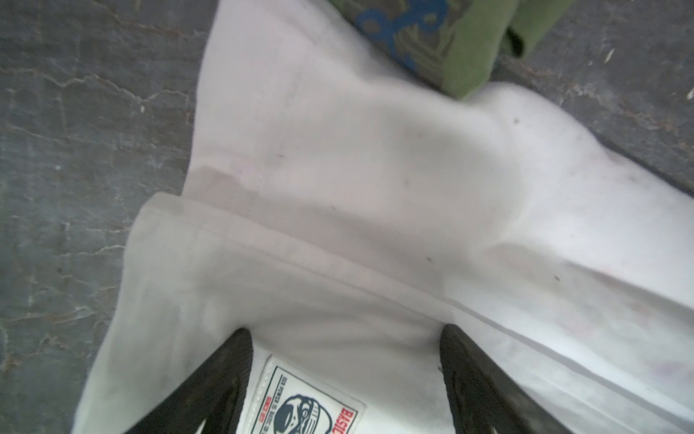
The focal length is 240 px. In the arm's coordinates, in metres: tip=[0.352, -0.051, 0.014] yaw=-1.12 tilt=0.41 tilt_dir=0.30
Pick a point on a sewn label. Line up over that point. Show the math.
Sewn label: pixel (304, 401)
Where the gripper would land: (343, 345)
Error right in the picture ≈ -0.016 m
Error up in the picture ≈ -0.022 m
Picture right, in the arm's axes = (cos(yaw), sin(yaw)) = (cos(-1.12), sin(-1.12)) = (0.436, -0.900)
Picture up, in the arm's axes = (-sin(yaw), cos(yaw)) = (0.900, 0.436)
Move = error right × picture right + error up × picture up = -0.016 × (0.436, -0.900) + (-0.022) × (0.900, 0.436) = (-0.027, 0.005) m
Target = tip + move = (0.352, -0.051) + (-0.027, 0.005) = (0.325, -0.046) m
Distance to move = √((-0.027)² + 0.005²) = 0.027 m
Lined up before the move (within 0.02 m)? 0.027 ≥ 0.02, so no
